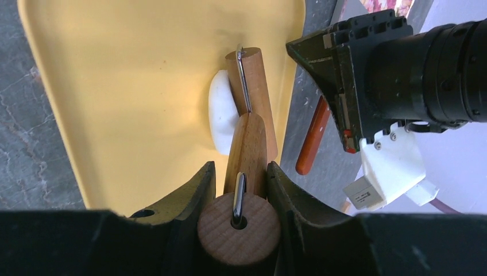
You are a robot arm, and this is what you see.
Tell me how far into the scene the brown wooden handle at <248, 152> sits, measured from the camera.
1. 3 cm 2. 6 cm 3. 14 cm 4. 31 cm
3. 14 cm
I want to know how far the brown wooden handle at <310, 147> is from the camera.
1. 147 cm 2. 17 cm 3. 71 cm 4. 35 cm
4. 35 cm
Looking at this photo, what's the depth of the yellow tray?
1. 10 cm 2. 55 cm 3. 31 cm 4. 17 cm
4. 17 cm
